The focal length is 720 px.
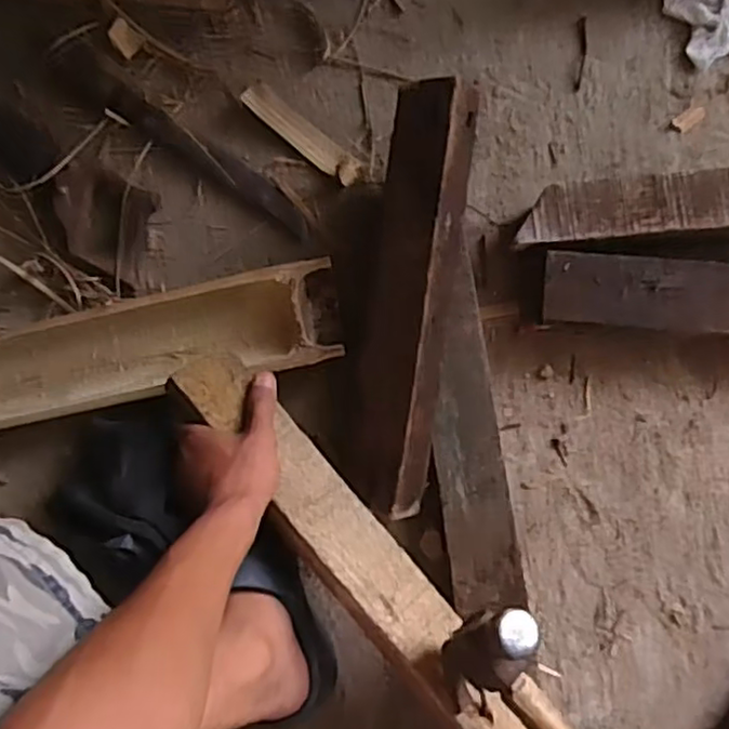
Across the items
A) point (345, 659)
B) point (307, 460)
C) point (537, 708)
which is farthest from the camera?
point (345, 659)

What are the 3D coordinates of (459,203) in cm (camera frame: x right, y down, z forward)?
(8.0, -13.6, 60.6)

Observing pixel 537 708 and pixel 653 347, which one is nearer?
pixel 537 708

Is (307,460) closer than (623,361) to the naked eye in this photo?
Yes

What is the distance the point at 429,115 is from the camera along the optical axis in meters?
0.584

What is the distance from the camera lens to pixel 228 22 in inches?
29.41

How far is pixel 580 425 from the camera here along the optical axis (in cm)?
64.7

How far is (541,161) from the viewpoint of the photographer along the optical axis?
2.260 ft

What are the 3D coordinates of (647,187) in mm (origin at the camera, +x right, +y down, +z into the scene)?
(244, -152, 617)

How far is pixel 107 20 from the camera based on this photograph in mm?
756

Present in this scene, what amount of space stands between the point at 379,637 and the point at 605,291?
0.341m

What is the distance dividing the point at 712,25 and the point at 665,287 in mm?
268

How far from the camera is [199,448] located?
0.547m

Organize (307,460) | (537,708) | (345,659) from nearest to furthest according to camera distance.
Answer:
(537,708)
(307,460)
(345,659)

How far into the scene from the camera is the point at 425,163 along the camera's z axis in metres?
0.590

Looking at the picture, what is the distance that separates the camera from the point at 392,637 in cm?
54.1

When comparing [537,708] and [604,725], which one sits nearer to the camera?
[537,708]

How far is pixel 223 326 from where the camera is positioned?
2.250 feet

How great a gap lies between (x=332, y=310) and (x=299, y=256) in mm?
68

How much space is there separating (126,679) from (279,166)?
525mm

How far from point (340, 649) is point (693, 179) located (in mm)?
514

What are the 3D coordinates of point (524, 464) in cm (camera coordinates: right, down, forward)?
(14.4, 9.1, 64.7)

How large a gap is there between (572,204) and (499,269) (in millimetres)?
89
